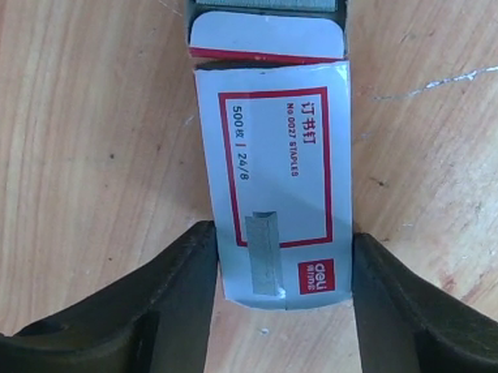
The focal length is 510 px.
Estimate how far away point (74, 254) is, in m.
0.165
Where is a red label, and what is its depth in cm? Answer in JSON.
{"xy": [317, 274], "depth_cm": 14.1}
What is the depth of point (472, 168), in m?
0.140
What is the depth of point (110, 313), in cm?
8.2
